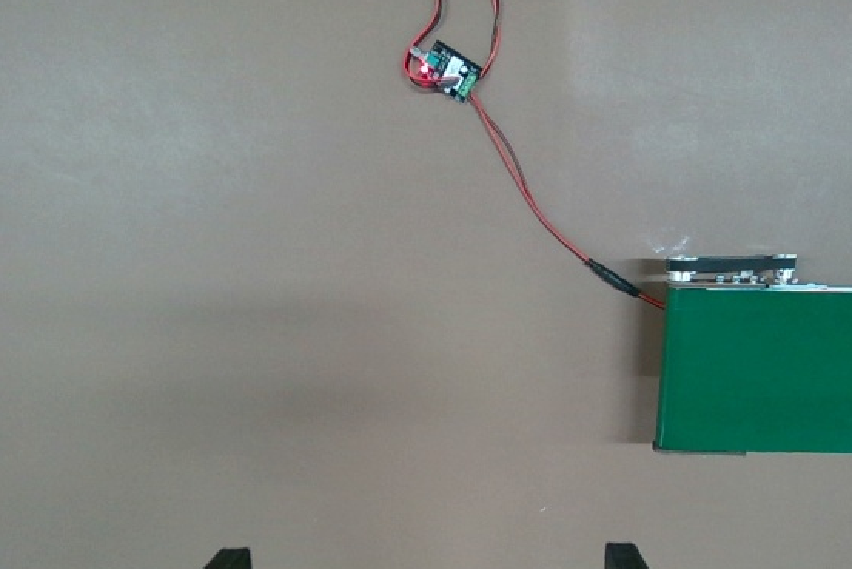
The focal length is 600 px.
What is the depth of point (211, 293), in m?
0.604
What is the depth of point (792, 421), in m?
0.530
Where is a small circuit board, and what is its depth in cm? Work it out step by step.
Pixel: (453, 68)
Edge pixels: (427, 57), (472, 86)
Size in pixels = sqrt((472 - 427)**2 + (86 - 57)**2) = 54 px
Physical size ~ 4.8 cm
Depth = focal length * physical size / size in pixels = 600 * 4.8 / 54 = 53.3 cm
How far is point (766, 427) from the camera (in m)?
0.533
